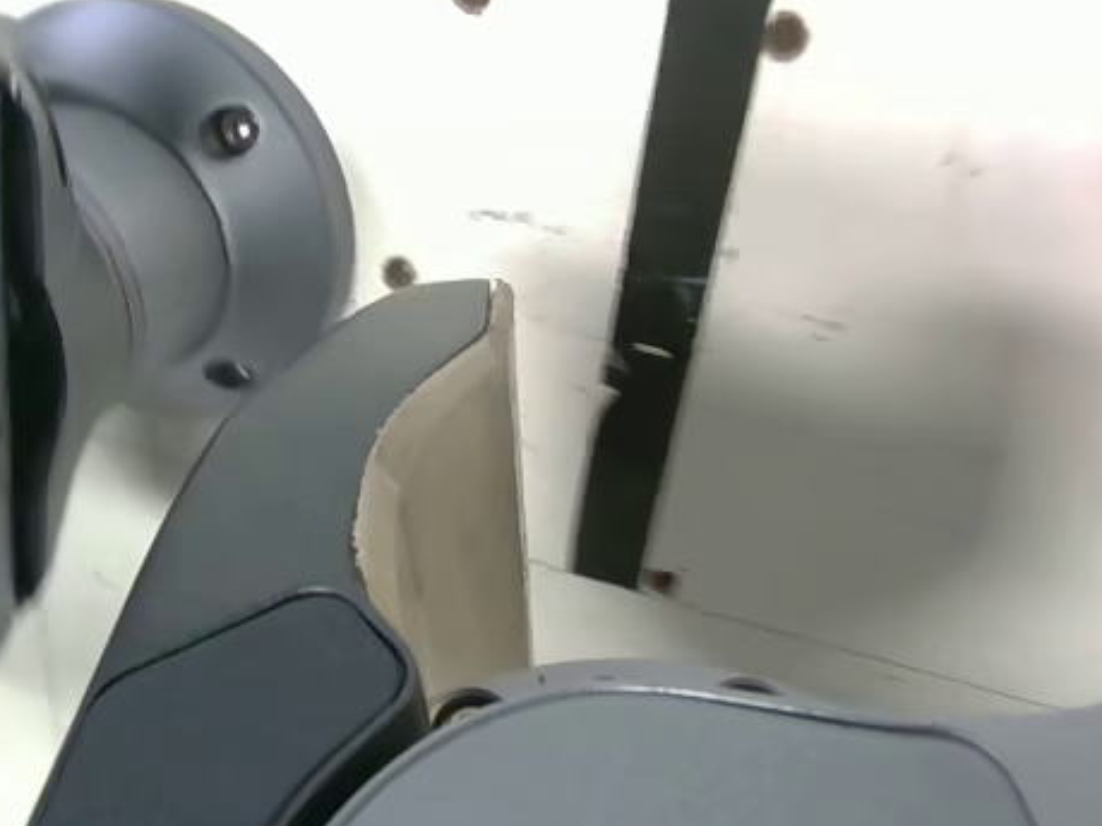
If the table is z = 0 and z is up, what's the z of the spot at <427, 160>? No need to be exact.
Roughly 0 in
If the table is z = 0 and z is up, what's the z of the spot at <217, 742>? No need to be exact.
Roughly 6 in
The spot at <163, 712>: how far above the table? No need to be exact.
Roughly 6 in
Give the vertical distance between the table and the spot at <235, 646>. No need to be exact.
Roughly 6 in
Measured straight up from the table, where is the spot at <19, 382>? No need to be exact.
Roughly 3 in
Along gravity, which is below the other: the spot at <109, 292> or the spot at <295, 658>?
The spot at <109, 292>
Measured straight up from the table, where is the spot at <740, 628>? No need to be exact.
Roughly 0 in
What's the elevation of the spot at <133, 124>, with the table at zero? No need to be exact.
Roughly 1 in
